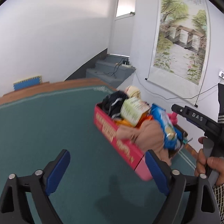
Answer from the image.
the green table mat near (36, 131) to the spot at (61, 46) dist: 190 cm
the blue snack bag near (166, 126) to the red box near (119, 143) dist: 11 cm
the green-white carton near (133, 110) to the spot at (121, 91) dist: 7 cm
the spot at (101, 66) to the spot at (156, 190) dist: 211 cm
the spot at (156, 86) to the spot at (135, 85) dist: 40 cm
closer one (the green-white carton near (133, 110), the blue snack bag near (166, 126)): the blue snack bag
